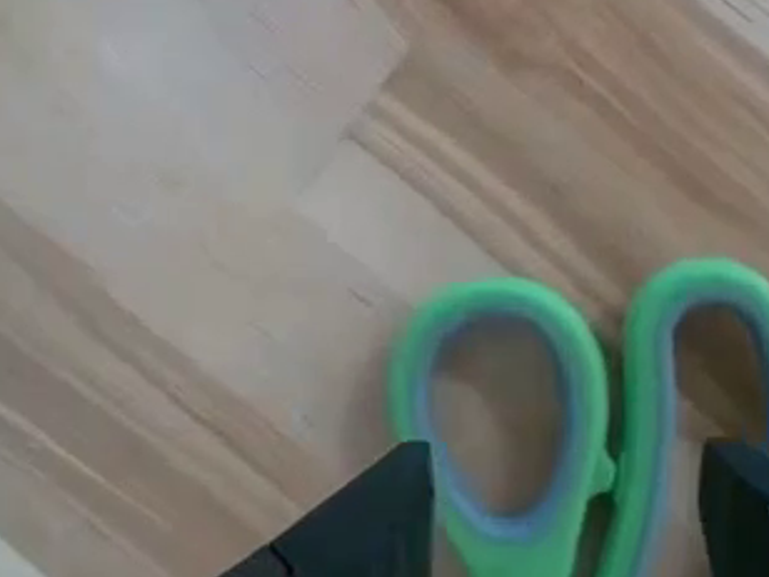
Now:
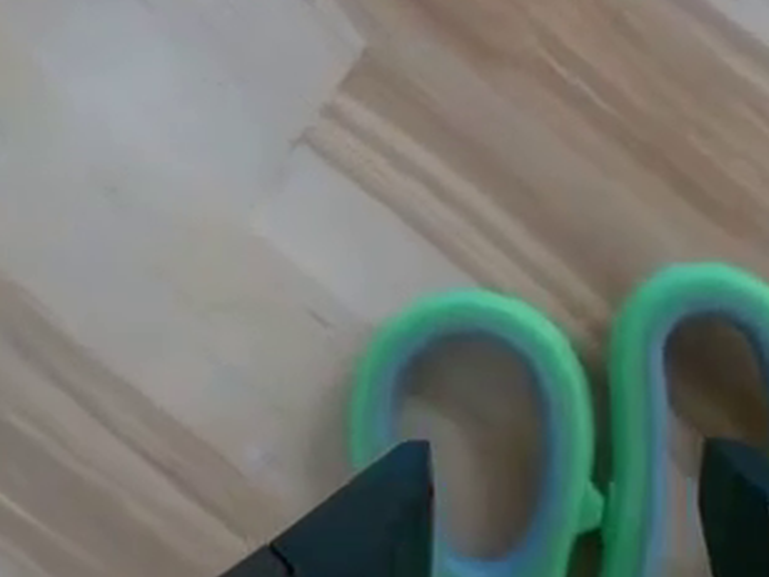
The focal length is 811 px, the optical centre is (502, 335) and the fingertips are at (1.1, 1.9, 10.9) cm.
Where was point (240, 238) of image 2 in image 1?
[288, 222]
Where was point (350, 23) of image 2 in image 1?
[393, 26]
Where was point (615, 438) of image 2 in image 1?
[628, 413]
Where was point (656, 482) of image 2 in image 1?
[663, 454]
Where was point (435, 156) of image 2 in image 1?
[469, 152]
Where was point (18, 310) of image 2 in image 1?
[78, 281]
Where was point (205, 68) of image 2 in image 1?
[256, 63]
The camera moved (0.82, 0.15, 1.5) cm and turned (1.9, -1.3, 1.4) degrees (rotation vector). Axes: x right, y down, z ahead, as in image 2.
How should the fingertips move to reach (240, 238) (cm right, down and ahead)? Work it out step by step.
In image 1: (288, 222)
Lens distortion: small
Without the rotation = (288, 222) rotated by (-1.9, 1.3, -1.4) degrees = (306, 255)
Disparity in x = 306 - 240 = 66 px
Pixels from centre = 306 - 502 = -196 px
Depth = (focal length * move right - pixels from centre * move ahead) / disparity = (811 * 0.82 - (-196) * 1.5) / 66 = (665.02 - (-294)) / 66 = 959.02 / 66 = 14.5 cm
Right of the camera = (x - centre x) * depth / focal length = (240 - 502) * 14.5 / 811 = -4.7 cm
Down from the camera = (y - centre y) * depth / focal length = (238 - 335) * 14.5 / 811 = -1.7 cm
From the fingertips = (right, down, depth) - fingertips = (-4.7, -1.7, 14.5) - (1.1, 1.9, 10.9) = (-5.8, -3.6, 3.6) cm
Is that point where the fingertips would close? no
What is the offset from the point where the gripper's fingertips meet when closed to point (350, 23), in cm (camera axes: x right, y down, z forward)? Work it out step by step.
In image 1: (393, 26)
Lens distortion: small
Without the rotation = (393, 26) rotated by (-1.9, 1.3, -1.4) degrees = (406, 60)
Disparity in x = 406 - 350 = 56 px
Pixels from centre = 406 - 502 = -96 px
Depth = (focal length * move right - pixels from centre * move ahead) / disparity = (811 * 0.82 - (-96) * 1.5) / 56 = (665.02 - (-144)) / 56 = 809.02 / 56 = 14.4 cm
Right of the camera = (x - centre x) * depth / focal length = (350 - 502) * 14.4 / 811 = -2.7 cm
Down from the camera = (y - centre y) * depth / focal length = (23 - 335) * 14.4 / 811 = -5.5 cm
From the fingertips = (right, down, depth) - fingertips = (-2.7, -5.5, 14.4) - (1.1, 1.9, 10.9) = (-3.8, -7.4, 3.5) cm
Is that point where the fingertips would close? no
